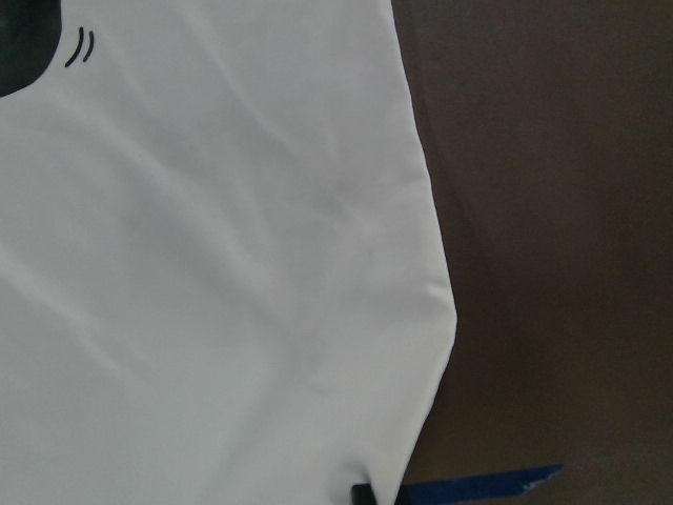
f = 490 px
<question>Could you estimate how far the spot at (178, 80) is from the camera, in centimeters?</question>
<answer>23.3</answer>
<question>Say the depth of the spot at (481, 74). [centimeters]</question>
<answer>21.1</answer>
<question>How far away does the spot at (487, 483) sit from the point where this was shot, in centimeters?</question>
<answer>20.2</answer>
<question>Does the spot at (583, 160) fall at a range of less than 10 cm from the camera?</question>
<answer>No</answer>
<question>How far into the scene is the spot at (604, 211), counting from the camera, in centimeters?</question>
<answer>19.9</answer>
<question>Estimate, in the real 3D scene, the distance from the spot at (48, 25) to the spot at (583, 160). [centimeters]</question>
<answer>26.4</answer>
